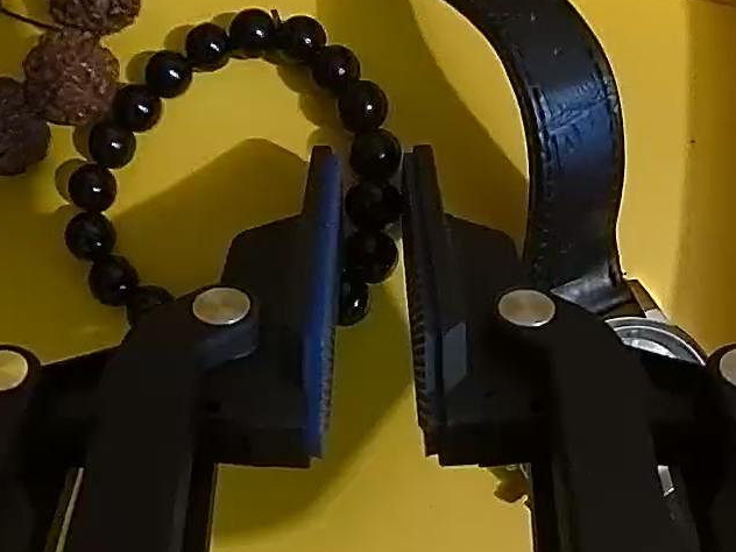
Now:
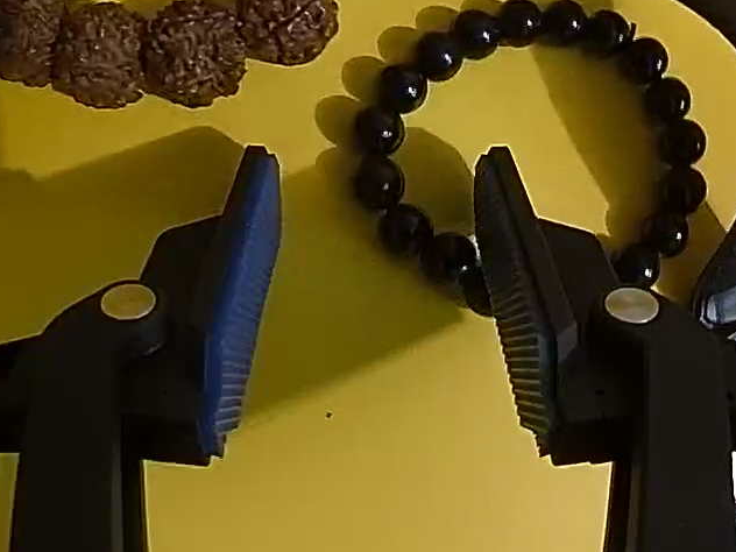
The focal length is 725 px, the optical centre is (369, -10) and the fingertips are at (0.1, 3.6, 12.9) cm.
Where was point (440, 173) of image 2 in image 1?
[222, 201]
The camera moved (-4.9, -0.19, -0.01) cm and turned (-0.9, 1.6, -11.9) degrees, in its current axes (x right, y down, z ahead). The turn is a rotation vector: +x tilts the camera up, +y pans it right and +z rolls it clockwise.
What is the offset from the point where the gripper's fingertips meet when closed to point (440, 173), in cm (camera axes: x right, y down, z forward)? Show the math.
Same point in image 1: (222, 201)
Lens distortion: small
Without the rotation = (222, 201) rotated by (0.9, -1.6, 11.9) degrees = (162, 153)
Parallax in x = 162 − 440 = -278 px
Pixels from centre = 162 − 369 = -207 px
Depth = (focal length × move right − pixels from centre × move ahead) / parallax = (725 × (-4.9) − (-207) × (-0.01)) / (-278) = (-3552.5 − 2.07) / (-278) = -3554.57 / (-278) = 12.8 cm
Right of the camera = (x − centre x) × depth / focal length = (440 − 369) × 12.8 / 725 = 1.3 cm
Down from the camera = (y − centre y) × depth / focal length = (173 − (-10)) × 12.8 / 725 = 3.2 cm
Offset = (right, down, depth) − fingertips = (1.3, 3.2, 12.8) − (0.1, 3.6, 12.9) = (1.2, -0.4, -0.1) cm
Between the fingers? yes
